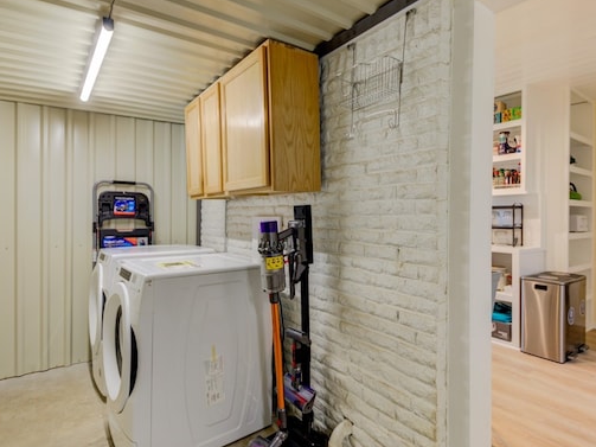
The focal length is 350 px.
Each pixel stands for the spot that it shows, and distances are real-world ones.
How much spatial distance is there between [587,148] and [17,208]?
6.09 meters

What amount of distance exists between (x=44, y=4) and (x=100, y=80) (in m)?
0.98

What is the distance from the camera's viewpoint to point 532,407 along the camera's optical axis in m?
2.45

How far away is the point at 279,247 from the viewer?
2.05m

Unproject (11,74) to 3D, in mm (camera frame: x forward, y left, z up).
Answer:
(2718, 2059, 1077)

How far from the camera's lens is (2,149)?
3.27 meters

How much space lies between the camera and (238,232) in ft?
10.9

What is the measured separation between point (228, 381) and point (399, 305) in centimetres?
120

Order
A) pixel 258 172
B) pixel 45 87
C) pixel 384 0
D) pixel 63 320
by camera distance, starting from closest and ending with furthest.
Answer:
pixel 384 0 < pixel 258 172 < pixel 45 87 < pixel 63 320

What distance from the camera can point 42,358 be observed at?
343 cm

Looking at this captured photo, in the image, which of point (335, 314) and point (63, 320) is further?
point (63, 320)

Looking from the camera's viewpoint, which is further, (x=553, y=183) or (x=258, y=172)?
(x=553, y=183)

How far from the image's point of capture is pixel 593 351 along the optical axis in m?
3.41

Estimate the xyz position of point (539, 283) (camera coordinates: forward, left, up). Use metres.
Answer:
(3.30, -2.36, -0.59)

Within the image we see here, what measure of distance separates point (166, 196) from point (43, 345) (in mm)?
1793

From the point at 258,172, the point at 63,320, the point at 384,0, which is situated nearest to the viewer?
the point at 384,0

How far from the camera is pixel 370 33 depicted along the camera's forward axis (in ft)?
6.28

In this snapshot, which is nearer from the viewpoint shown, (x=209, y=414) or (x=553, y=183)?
(x=209, y=414)

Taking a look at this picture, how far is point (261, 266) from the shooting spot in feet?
7.03

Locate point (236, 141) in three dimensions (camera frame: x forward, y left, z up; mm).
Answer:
(2376, 400, 539)

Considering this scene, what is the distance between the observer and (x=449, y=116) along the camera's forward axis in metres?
1.53

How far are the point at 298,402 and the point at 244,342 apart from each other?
0.49 meters

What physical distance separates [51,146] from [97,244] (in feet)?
3.25
